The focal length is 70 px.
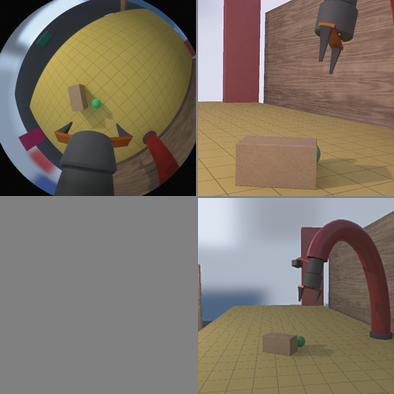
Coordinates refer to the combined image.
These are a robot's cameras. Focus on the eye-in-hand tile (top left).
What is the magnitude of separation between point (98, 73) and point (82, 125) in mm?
257

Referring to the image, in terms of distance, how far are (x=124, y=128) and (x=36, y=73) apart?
7.457 feet

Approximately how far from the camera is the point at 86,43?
274 millimetres

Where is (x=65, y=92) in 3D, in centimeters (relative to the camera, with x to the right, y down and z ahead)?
(-16.5, -2.8, 31.6)

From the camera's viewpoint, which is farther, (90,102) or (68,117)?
(68,117)

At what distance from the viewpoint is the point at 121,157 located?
0.969 ft

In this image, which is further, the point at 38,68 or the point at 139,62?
the point at 38,68

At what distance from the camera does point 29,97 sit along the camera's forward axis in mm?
1388

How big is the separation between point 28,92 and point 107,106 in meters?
2.683

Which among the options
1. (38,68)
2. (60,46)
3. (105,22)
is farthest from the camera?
(38,68)

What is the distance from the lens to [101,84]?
282mm

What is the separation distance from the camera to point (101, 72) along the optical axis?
0.277 m

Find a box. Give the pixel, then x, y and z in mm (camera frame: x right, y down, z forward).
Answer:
[77, 97], at (-77, -2, 247)

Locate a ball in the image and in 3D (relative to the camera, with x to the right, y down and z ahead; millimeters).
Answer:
(96, 103), at (-6, 22, 252)

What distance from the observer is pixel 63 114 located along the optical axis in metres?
0.331

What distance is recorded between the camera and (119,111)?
278 mm

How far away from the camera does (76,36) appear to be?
279 mm

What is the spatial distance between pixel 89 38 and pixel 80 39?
0.063m

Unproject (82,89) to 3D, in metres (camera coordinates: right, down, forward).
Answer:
(-0.063, -0.034, 0.266)
